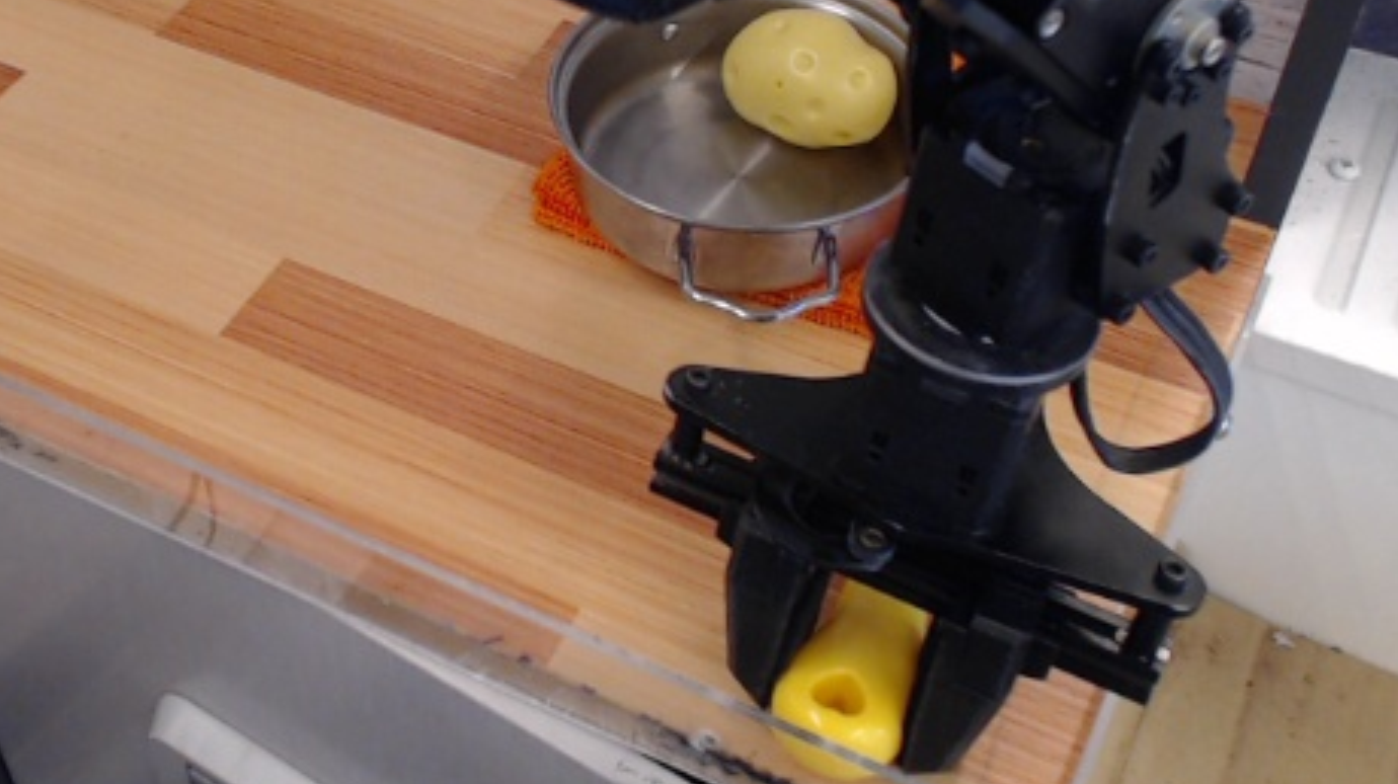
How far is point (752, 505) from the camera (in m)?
0.353
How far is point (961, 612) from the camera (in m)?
0.342
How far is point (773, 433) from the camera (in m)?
0.348
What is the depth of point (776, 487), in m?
0.354
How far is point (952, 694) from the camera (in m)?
0.349
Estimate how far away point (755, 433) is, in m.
0.348
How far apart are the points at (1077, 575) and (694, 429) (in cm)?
7.6
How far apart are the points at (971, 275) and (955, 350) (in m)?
0.013
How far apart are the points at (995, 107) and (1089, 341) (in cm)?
4.3
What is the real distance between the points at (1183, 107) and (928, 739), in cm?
15.1
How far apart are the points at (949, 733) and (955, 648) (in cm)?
2.4
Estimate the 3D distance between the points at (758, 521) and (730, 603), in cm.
2.4
